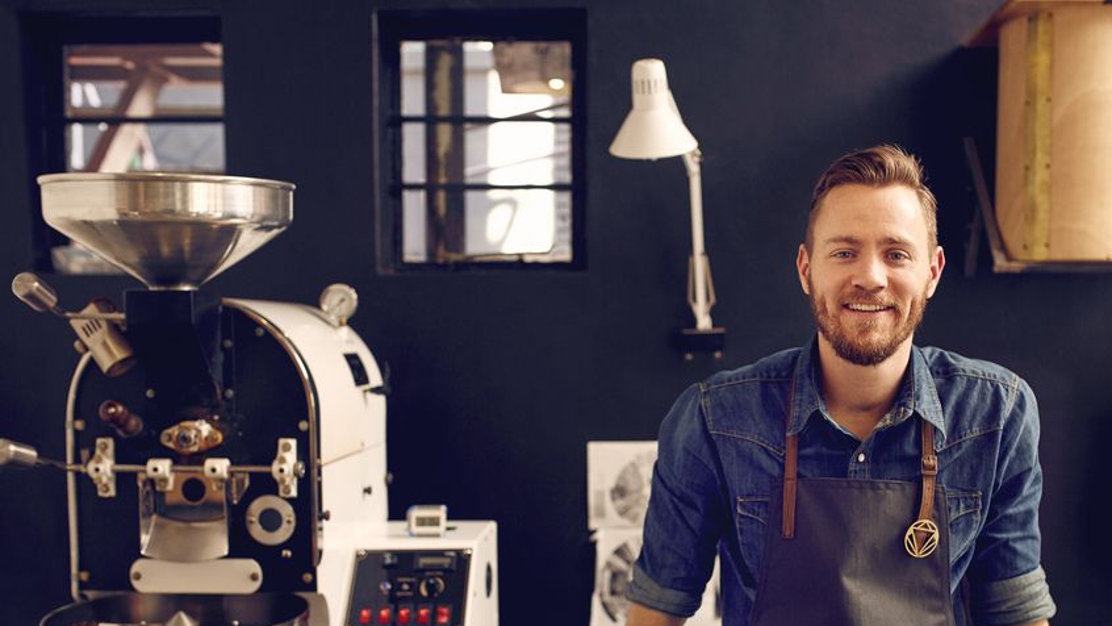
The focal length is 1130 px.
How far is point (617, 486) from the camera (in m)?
2.969
